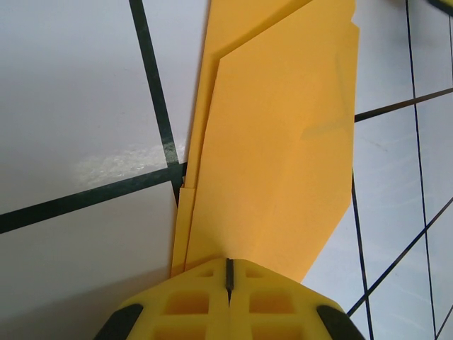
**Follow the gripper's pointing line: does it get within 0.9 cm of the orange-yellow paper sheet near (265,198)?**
no

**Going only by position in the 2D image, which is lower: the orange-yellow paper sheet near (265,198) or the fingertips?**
the fingertips

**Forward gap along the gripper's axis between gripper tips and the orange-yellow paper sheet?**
approx. 2.2 cm

